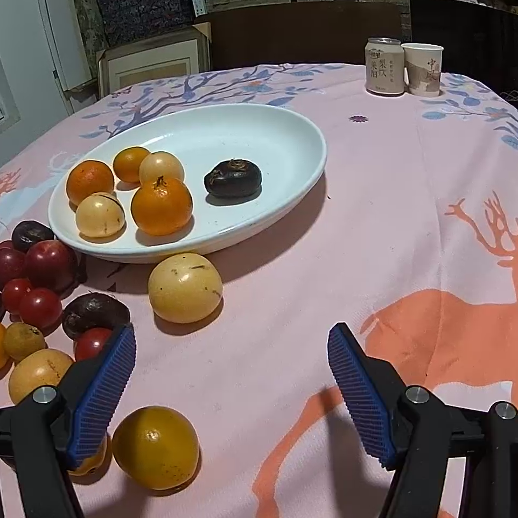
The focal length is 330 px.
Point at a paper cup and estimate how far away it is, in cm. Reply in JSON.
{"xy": [422, 69], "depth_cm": 40.4}
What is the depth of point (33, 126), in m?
1.291
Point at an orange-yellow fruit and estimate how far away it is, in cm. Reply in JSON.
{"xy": [156, 446], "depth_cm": 10.7}
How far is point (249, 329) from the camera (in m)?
0.180
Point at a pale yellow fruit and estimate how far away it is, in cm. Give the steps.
Position in the image: (184, 287)
Edges: (148, 297), (221, 279)
Size in the image = sqrt((221 - 148)**2 + (297 - 279)**2) = 75 px
True size ~ 4.2 cm
Depth = focal length * true size / size in the image = 330 * 4.2 / 75 = 18.5 cm
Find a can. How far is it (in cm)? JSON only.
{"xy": [384, 65], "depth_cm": 41.6}
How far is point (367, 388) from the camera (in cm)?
7.8
